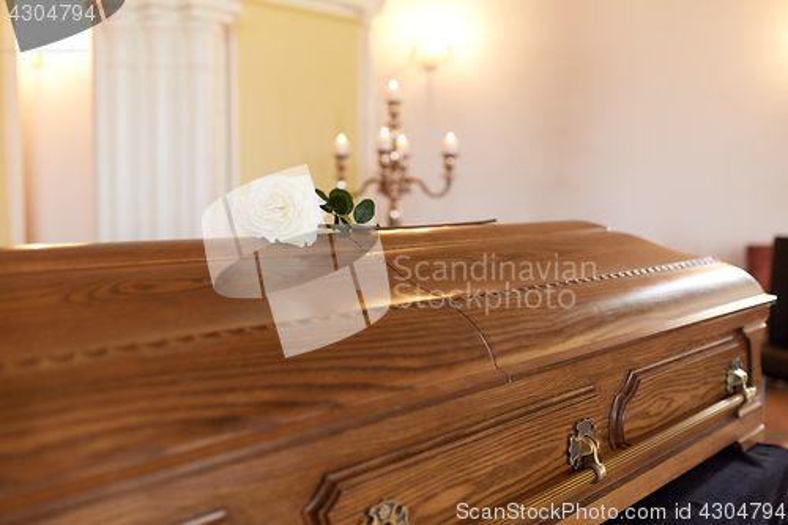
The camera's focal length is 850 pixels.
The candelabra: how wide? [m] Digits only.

0.38

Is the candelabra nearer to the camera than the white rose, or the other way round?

white rose

